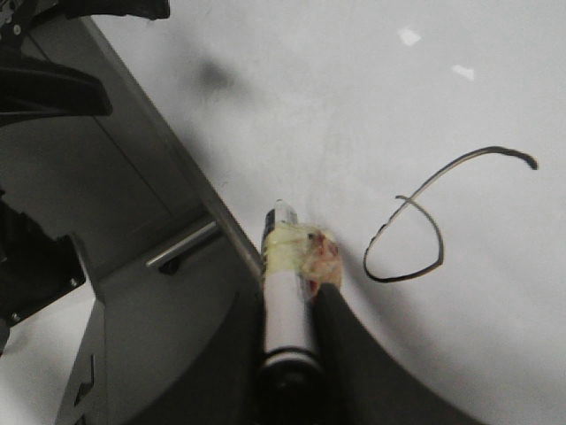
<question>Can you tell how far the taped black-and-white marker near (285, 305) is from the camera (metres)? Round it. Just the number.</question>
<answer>0.10</answer>
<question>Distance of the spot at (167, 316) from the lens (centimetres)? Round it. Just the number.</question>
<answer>141</answer>
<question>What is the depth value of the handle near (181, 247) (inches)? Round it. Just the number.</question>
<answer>59</answer>
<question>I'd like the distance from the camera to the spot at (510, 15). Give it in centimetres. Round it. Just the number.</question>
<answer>19</answer>
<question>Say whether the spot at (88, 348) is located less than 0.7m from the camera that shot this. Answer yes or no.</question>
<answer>Yes</answer>
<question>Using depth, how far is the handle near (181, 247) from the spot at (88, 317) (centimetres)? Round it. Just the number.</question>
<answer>101</answer>
